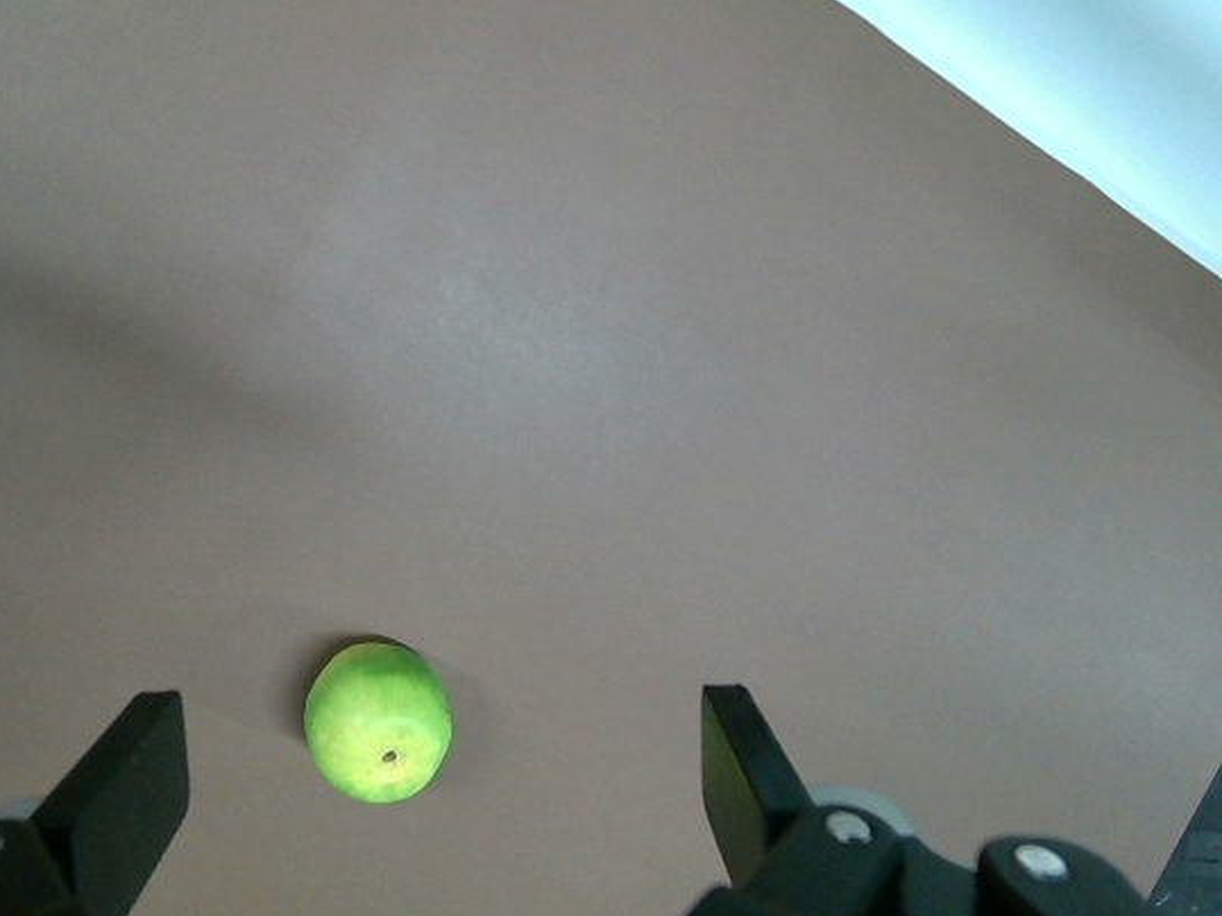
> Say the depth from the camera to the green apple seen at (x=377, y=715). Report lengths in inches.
About 17.5 in from the camera.
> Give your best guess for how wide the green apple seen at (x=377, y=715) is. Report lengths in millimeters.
Roughly 79 mm.
